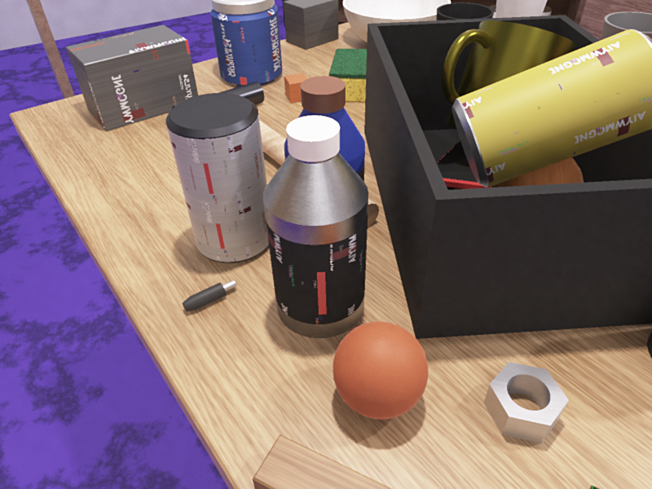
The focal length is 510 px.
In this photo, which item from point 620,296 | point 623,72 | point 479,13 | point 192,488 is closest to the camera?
point 623,72

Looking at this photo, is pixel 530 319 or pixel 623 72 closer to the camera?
pixel 623 72

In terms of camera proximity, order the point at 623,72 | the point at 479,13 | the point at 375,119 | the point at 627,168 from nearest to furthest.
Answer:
1. the point at 623,72
2. the point at 627,168
3. the point at 375,119
4. the point at 479,13

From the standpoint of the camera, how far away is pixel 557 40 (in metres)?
0.415

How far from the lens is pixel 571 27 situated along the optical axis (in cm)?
48.5

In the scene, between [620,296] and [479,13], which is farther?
[479,13]

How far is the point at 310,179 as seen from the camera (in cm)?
29.0

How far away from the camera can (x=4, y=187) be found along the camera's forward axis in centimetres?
193.3

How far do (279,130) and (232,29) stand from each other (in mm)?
154

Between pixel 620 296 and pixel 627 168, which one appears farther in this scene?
pixel 627 168

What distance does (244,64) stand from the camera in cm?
65.9

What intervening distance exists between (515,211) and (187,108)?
23.5 cm

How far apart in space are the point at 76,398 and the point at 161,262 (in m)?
1.000

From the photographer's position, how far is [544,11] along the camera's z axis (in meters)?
1.786

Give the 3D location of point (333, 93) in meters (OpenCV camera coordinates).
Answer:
(0.005, -0.097, 0.327)

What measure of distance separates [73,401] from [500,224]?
4.045ft

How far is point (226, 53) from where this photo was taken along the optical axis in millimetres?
656

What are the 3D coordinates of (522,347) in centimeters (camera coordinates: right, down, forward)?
(13.5, 7.1, 34.9)

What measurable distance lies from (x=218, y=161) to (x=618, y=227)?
0.257 meters

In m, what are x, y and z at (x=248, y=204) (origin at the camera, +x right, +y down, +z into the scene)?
(-0.059, -0.030, 0.387)

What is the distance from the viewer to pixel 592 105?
31.3cm

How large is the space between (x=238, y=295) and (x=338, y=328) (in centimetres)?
8.7

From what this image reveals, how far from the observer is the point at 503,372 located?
310 mm
